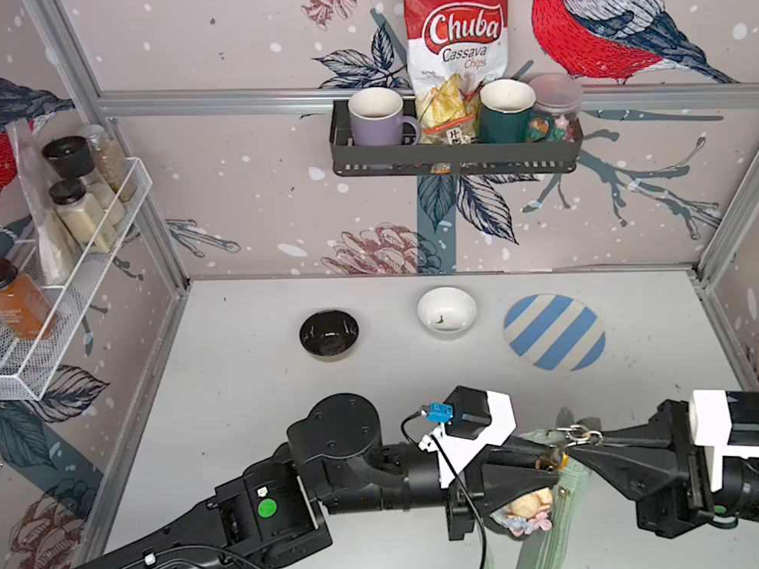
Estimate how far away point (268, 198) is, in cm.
113.3
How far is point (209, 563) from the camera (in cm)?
42.6
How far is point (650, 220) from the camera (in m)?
1.213
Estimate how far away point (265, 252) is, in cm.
122.8
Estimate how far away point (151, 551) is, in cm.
43.1
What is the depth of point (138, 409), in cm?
108.0
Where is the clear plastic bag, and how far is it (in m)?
(58, 258), 0.717 m
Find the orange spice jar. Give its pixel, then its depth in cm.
(22, 308), 68.2 cm
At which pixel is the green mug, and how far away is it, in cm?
(506, 114), 80.8 cm
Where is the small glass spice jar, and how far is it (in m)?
(107, 158), 0.854 m
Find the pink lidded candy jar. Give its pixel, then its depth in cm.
(558, 93), 86.2 cm
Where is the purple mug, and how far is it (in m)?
(377, 119), 0.821 m
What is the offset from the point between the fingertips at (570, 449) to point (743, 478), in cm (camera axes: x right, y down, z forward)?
13.5, 1.9, -1.9
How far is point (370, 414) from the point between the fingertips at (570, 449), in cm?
17.4
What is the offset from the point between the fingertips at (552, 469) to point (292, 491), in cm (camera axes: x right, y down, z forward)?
-22.8, 1.0, -3.3
